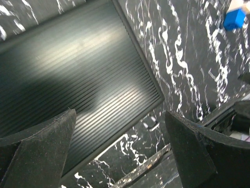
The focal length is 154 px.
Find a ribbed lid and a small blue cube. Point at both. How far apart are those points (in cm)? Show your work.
Ribbed lid: at (78, 70), depth: about 21.6 cm
Small blue cube: at (234, 18), depth: about 40.0 cm
Difference across the image: about 39.6 cm
Depth difference = 40.0 - 21.6 = 18.4 cm
Total distance = sqrt(difference across the image^2 + depth difference^2) = sqrt(39.6^2 + 18.4^2) = 43.7 cm
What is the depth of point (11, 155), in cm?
6.3
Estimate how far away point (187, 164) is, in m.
0.100
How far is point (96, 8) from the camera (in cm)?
21.5
